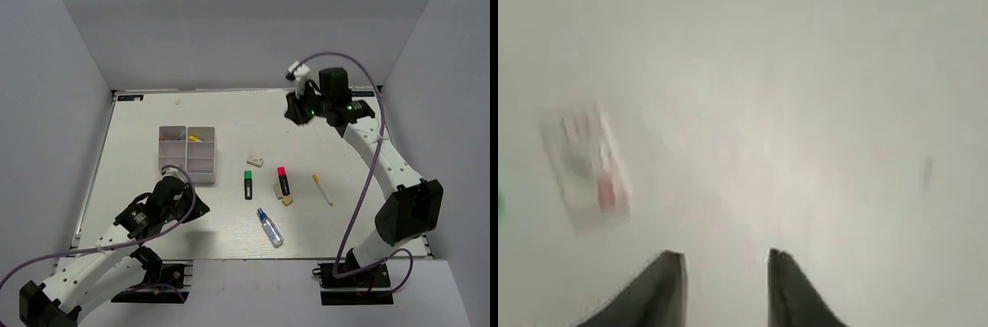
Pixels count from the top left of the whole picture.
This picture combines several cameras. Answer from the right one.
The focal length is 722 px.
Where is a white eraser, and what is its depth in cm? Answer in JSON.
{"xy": [586, 164], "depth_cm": 40.4}
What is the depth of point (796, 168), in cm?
41.1
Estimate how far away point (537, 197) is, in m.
0.402
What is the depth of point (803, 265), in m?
0.402
